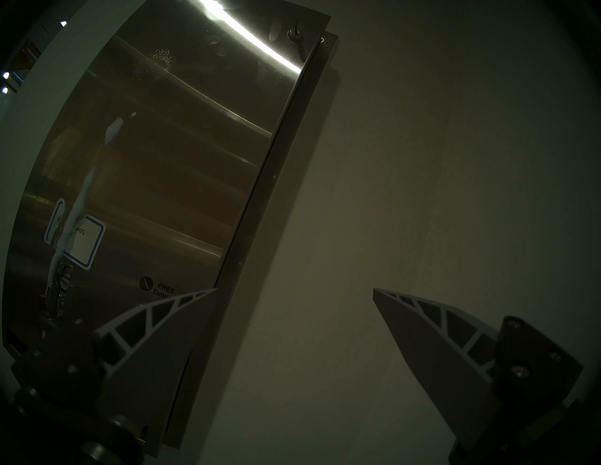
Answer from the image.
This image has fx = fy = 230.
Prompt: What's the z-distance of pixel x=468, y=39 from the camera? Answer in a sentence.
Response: The depth of pixel x=468, y=39 is 39.3 cm.

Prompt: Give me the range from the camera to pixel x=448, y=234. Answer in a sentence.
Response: From the lens, pixel x=448, y=234 is about 33.3 cm away.

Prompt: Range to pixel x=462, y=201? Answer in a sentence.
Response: The distance between the lens and pixel x=462, y=201 is 34.1 cm.

